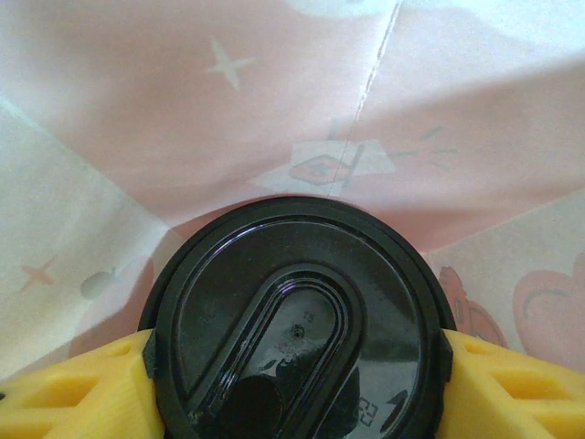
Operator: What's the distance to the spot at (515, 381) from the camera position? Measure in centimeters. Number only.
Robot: 6.9
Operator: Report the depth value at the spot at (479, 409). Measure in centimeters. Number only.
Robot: 6.7
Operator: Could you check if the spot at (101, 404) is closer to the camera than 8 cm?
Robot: yep
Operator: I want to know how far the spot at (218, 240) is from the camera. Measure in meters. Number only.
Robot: 0.093
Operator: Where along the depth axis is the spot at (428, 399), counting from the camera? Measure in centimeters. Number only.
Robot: 8.0
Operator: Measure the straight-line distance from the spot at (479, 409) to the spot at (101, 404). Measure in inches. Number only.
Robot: 2.7
